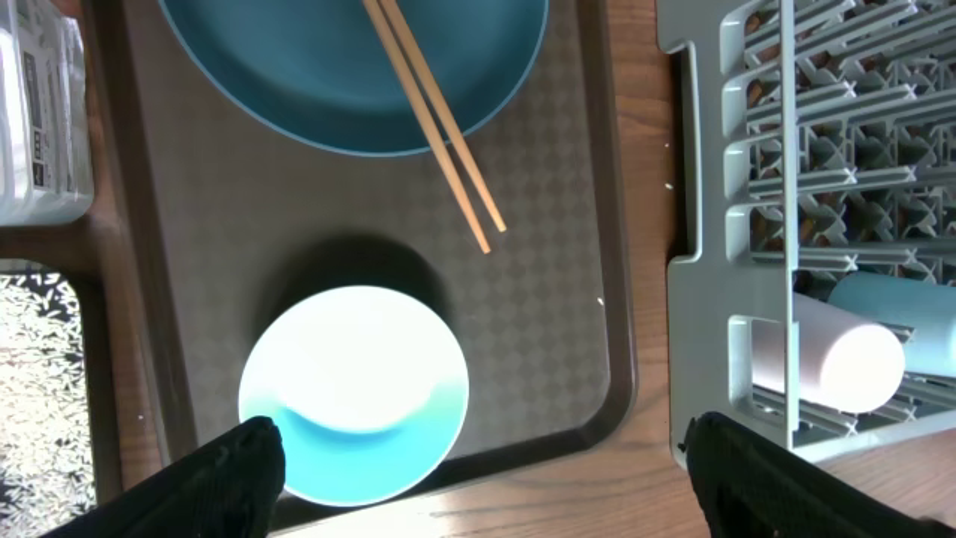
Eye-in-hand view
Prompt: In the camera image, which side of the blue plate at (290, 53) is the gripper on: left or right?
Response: right

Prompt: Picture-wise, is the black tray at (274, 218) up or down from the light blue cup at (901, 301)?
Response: up

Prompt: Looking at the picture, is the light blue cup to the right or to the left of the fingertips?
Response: right

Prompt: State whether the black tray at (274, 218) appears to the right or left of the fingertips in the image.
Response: left

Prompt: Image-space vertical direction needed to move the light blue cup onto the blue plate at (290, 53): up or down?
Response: up

